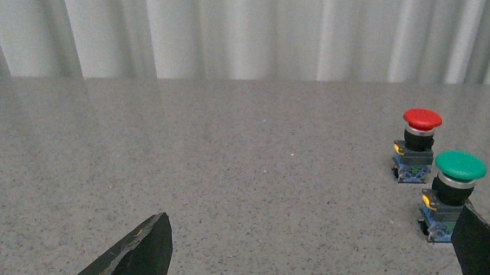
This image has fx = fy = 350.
### Compute the lateral displacement of the green-capped button at column 452, row 194 from the center of the fingertips. Answer in a sentence.
The left/right displacement of the green-capped button at column 452, row 194 relative to the tool tip is 0.134 metres to the right.

### State the distance between the gripper fingertips and the red-capped button at column 417, row 144. Answer in a sentence.
Right now, the red-capped button at column 417, row 144 is 0.295 metres from the gripper tips.

### How far is the green-capped button at column 452, row 194 beyond where the jaws currently end, along the gripper axis? Answer in a sentence.
The gripper's remaining advance to be level with the green-capped button at column 452, row 194 is 0.145 metres.

